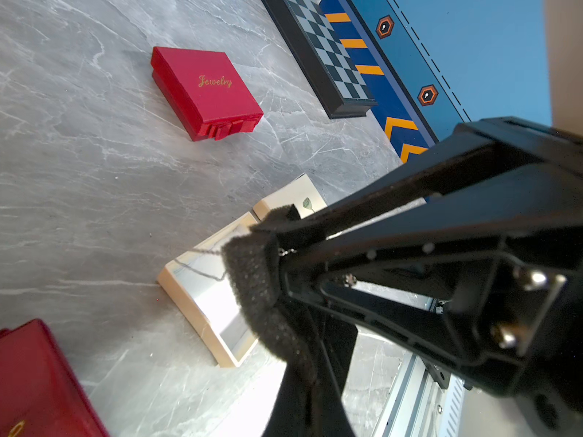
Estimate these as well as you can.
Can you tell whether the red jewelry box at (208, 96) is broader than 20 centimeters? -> no
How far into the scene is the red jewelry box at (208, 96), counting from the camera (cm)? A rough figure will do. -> 25 centimeters
